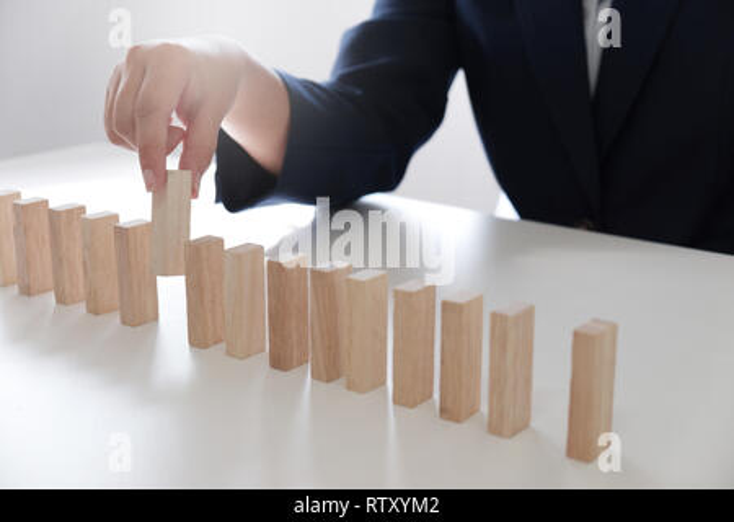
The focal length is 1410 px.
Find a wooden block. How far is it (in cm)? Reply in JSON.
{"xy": [591, 389], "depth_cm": 78.0}
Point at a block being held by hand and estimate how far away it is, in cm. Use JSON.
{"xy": [172, 224], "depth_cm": 93.6}
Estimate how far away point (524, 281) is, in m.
1.023
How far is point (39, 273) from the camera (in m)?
1.007
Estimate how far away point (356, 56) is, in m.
1.321
